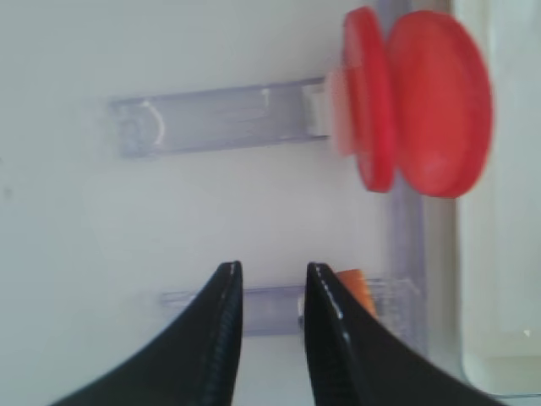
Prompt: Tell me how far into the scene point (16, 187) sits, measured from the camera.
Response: 0.255 meters or so.

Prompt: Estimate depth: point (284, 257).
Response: Close to 0.259 meters.

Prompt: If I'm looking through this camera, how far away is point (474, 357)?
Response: Approximately 0.269 meters.

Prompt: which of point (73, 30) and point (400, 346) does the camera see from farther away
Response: Point (73, 30), it's more distant.

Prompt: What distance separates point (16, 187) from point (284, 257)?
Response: About 0.170 meters, straight-line.

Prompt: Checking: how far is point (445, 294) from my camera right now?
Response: Depth: 0.257 meters.

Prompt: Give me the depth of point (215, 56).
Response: Roughly 0.229 meters.

